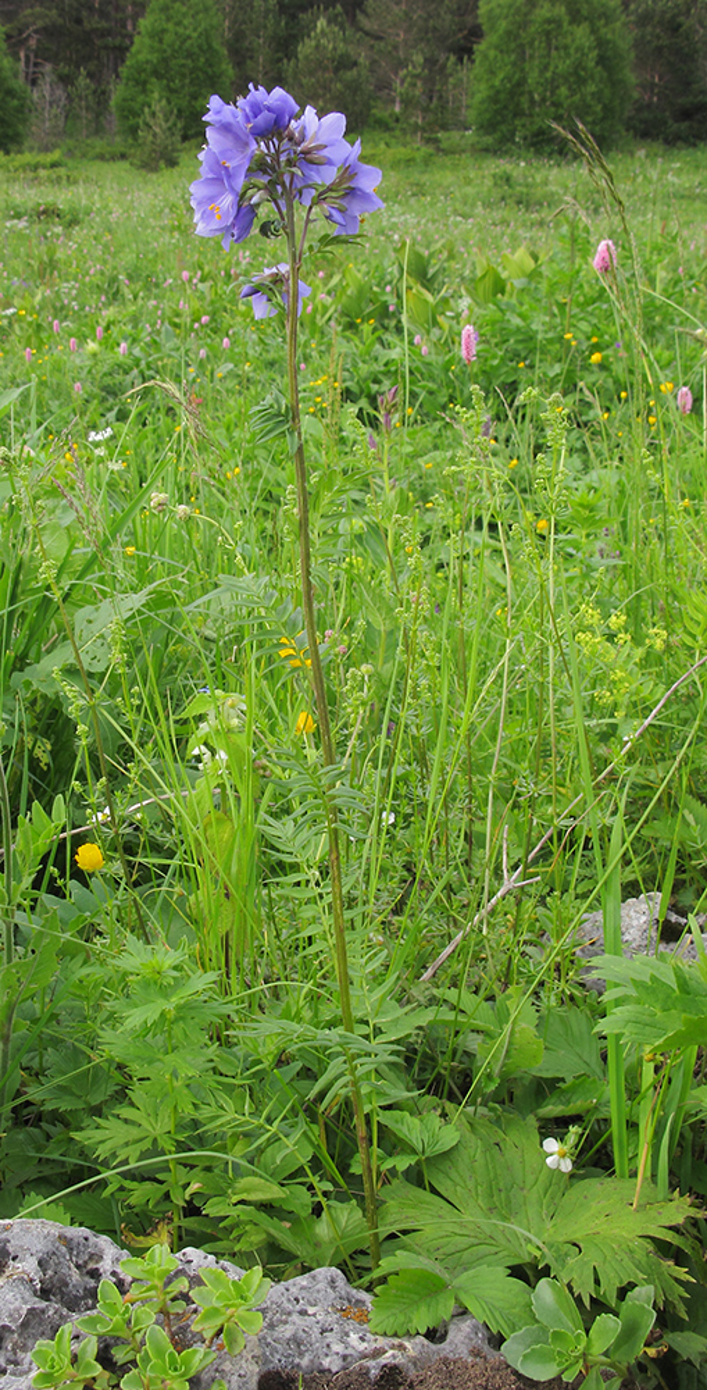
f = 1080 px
<question>What size is the tall green stem at [328, 747] along its longest edge?
A: 55 centimetres
B: 29 centimetres</question>
<answer>A</answer>
<question>Can I get the width of the blue flower cluster at [278, 166]?
A: 9 centimetres
B: 4 centimetres
C: 19 centimetres
D: 40 centimetres</question>
<answer>A</answer>
<question>Guess the length of the polemonium caucasicum plant at [284, 200].
A: 117 centimetres
B: 467 centimetres
C: 234 centimetres
D: 59 centimetres</question>
<answer>D</answer>
